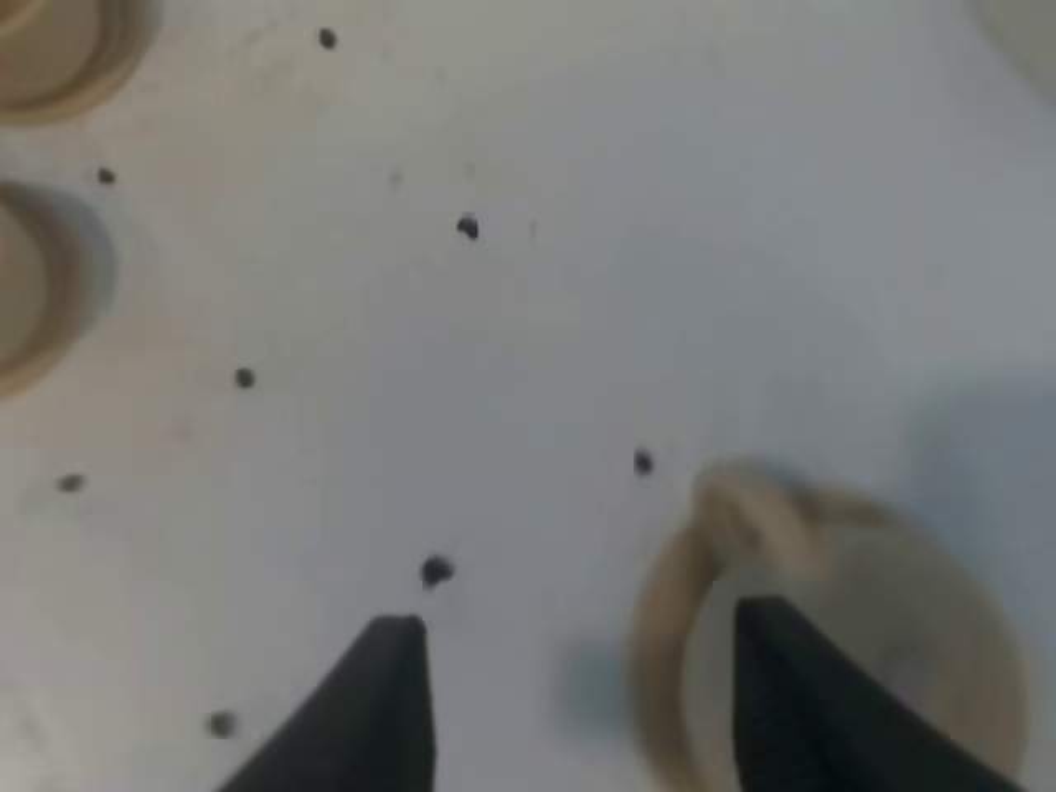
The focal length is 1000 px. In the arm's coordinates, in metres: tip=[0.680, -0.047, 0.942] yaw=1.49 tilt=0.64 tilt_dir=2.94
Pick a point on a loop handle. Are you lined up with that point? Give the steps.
Loop handle: pixel (743, 494)
Where the gripper would land if it went straight down: (460, 641)
Error right in the picture ≈ 0.084 m
Error up in the picture ≈ 0.043 m
Picture right, in the arm's axes = (cos(yaw), sin(yaw)) = (cos(1.49), sin(1.49)) = (0.081, 0.997)
Picture up, in the arm's axes = (-sin(yaw), cos(yaw)) = (-0.997, 0.081)
Move = error right * picture right + error up * picture up = 0.084 * (0.081, 0.997) + 0.043 * (-0.997, 0.081) = (-0.036, 0.087) m
Goal = tip + move = (0.680, -0.047) + (-0.036, 0.087) = (0.644, 0.040) m
Distance to move = sqrt((-0.036)^2 + 0.087^2) = 0.094 m
Lined up (within 0.02 m)? 0.094 >= 0.02, so no
